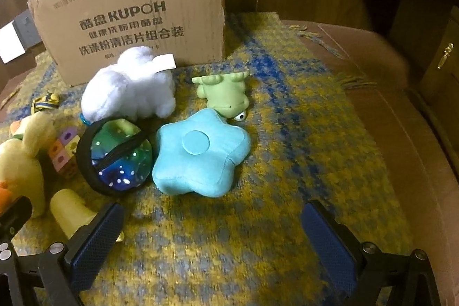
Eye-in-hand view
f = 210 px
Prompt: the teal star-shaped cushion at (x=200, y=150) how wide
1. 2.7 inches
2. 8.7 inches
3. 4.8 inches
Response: 1.

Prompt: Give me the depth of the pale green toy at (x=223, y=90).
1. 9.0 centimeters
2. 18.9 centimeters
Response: 2.

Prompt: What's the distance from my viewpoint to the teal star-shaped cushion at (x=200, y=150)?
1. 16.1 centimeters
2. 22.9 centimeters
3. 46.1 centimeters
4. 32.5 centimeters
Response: 1.

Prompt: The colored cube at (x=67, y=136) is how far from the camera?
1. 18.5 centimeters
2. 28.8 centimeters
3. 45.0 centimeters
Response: 1.

